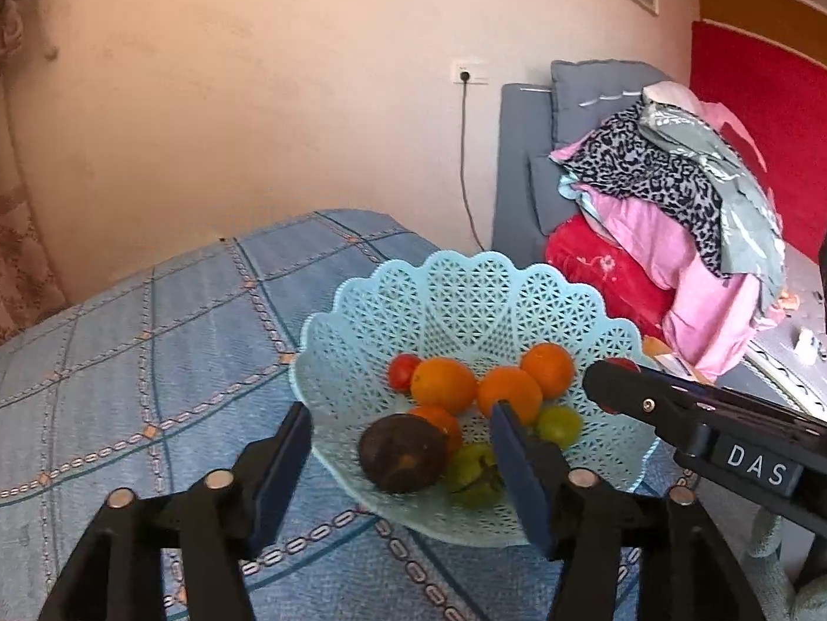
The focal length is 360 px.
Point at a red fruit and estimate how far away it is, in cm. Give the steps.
Position in the image: (402, 368)
Opposite edges: (394, 390), (408, 354)
Apparent span = sqrt((408 - 394)^2 + (390 - 354)^2) = 39 px
True span ≈ 2.6 cm
Distance = focal length * true span / apparent span = 360 * 2.6 / 39 = 24.0 cm
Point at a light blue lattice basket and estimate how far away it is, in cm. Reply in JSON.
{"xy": [480, 312], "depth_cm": 27.9}
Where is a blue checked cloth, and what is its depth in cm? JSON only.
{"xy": [145, 389], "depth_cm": 24.3}
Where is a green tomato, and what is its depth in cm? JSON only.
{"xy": [559, 426], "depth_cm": 18.5}
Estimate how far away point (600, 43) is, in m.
1.28
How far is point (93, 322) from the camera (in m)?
0.32
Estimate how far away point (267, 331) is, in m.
0.29
